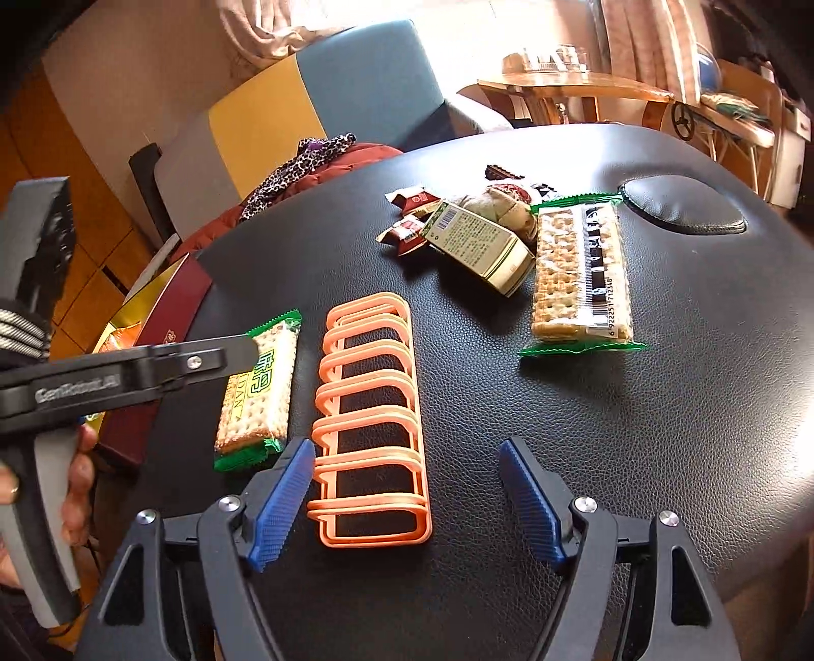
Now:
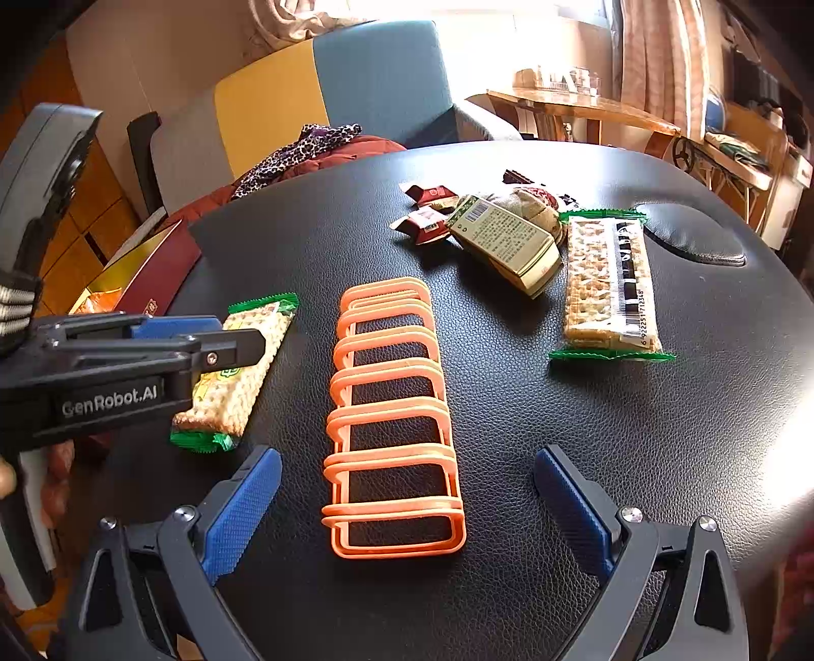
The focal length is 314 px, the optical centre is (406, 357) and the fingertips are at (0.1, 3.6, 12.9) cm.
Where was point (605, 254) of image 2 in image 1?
[574, 244]
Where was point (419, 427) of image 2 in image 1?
[392, 431]
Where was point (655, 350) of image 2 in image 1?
[627, 339]
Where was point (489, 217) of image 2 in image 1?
[457, 222]
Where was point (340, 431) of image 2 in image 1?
[323, 438]
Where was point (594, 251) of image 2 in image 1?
[562, 242]
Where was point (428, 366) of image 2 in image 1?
[395, 376]
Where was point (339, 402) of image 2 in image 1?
[326, 412]
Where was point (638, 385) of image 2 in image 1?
[614, 376]
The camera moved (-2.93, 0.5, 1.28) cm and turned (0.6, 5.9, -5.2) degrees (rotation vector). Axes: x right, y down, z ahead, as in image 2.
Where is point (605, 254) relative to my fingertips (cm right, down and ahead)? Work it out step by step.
Match in image 1: (574, 244)
Lens distortion: too large to triangulate
Depth ~ 14.0 cm
Right of the camera ~ 10.9 cm
Down from the camera ~ -5.6 cm
Offset = (right, down, depth) - fingertips = (10.9, -5.6, 14.0) - (0.1, 3.6, 12.9) = (10.8, -9.2, 1.1) cm
Would closing now pinch that exact spot? no
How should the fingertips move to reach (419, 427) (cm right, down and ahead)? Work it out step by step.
Match in image 1: (392, 431)
Lens distortion: small
Corrected for the turn = (392, 431) rotated by (-0.6, -5.9, 5.2) degrees = (352, 432)
Disparity in x = 352 - 419 = -67 px
Pixels from centre = 352 - 406 = -54 px
Depth = (focal length * move right - pixels from centre * move ahead) / disparity = (314 * (-2.93) - (-54) * 1.28) / (-67) = (-920.02 - (-69.12)) / (-67) = -850.9 / (-67) = 12.7 cm
Right of the camera = (x - centre x) * depth / focal length = (419 - 406) * 12.7 / 314 = 0.5 cm
Down from the camera = (y - centre y) * depth / focal length = (427 - 357) * 12.7 / 314 = 2.8 cm
Offset = (right, down, depth) - fingertips = (0.5, 2.8, 12.7) - (0.1, 3.6, 12.9) = (0.4, -0.8, -0.2) cm
Would closing now pinch that exact spot? yes
